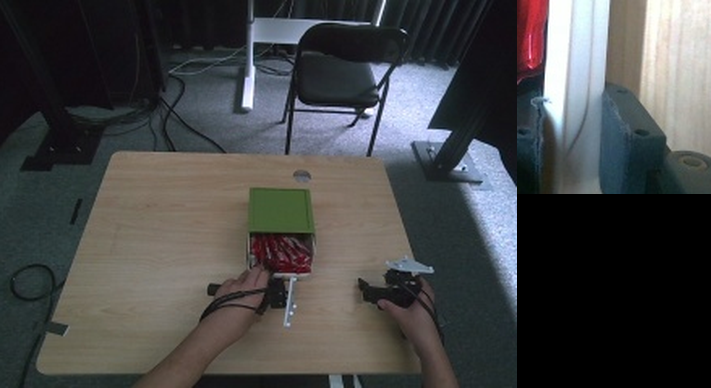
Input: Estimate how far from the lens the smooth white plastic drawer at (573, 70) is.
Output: 89 millimetres
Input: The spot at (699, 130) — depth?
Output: 129 millimetres
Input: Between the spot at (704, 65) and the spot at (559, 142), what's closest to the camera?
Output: The spot at (559, 142)
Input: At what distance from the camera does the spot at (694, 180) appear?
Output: 70 millimetres
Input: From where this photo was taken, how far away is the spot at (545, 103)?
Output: 90 millimetres
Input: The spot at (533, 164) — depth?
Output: 76 millimetres
